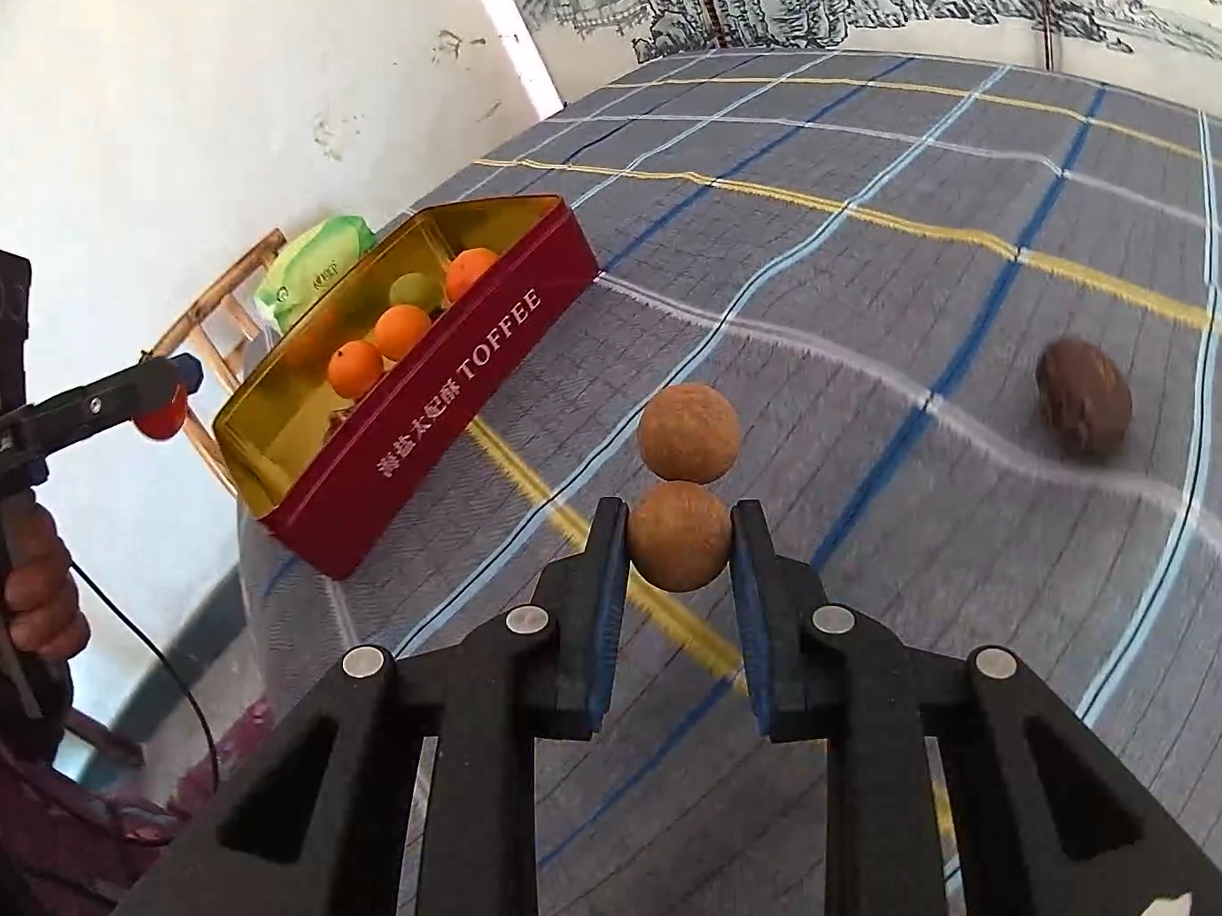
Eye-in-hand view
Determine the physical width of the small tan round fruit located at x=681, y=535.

0.8 inches

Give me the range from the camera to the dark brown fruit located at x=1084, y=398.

5.4 inches

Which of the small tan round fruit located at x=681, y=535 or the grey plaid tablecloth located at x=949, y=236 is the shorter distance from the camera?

the small tan round fruit

